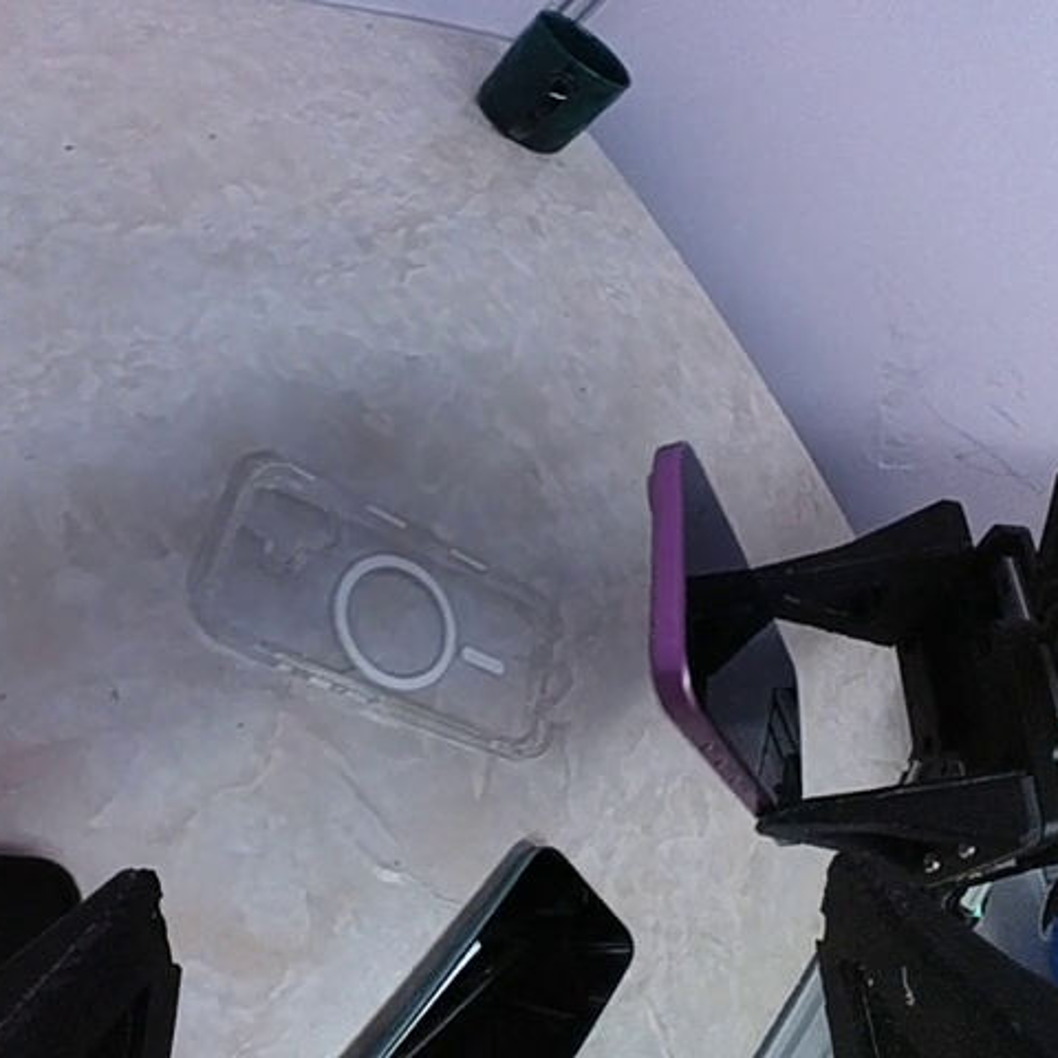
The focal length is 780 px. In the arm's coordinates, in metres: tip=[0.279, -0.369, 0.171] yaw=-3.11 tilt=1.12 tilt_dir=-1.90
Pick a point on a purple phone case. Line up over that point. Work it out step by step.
Purple phone case: pixel (666, 479)
Going straight down, the gripper lands at: (189, 925)
Gap right in the image ~ 0.057 m
Gap up in the image ~ 0.096 m
Image right, in the arm's axes = (cos(yaw), sin(yaw)) = (cos(-3.11), sin(-3.11)) = (-1.000, -0.032)
Image up, in the arm's axes = (-sin(yaw), cos(yaw)) = (0.032, -1.000)
Move = gap right * image right + gap up * image up = 0.057 * (-1.000, -0.032) + 0.096 * (0.032, -1.000) = (-0.054, -0.098) m
Target = tip + move = (0.279, -0.369) + (-0.054, -0.098) = (0.225, -0.467) m
Distance to move = sqrt((-0.054)**2 + (-0.098)**2) = 0.112 m
Lined up to begin with (within 0.02 m)? 0.112 >= 0.02, so no
